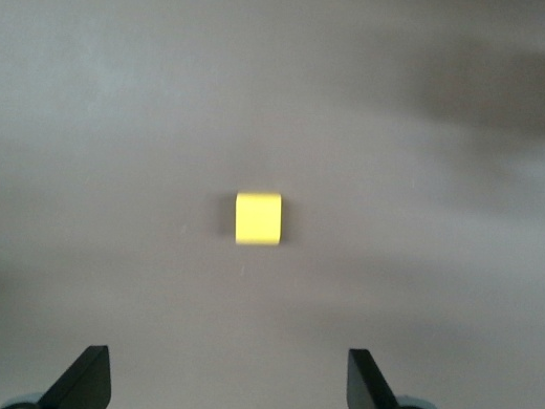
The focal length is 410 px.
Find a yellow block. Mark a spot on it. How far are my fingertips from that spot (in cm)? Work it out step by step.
Where the fingertips would meet: pixel (232, 359), depth ≈ 16.4 cm
Yellow block: pixel (258, 210), depth ≈ 44.2 cm
Forward = object depth - fingertip depth = 44.2 - 16.4 = 27.8 cm
Right of the fingertips ≈ 1.0 cm
Down from the fingertips ≈ -6.1 cm
Distance = √(forward² + right² + down²) = √(27.8² + 1.0² + (-6.1)²) = 28.5 cm
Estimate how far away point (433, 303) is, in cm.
51.1
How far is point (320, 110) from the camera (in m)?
0.479
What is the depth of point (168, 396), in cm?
53.2
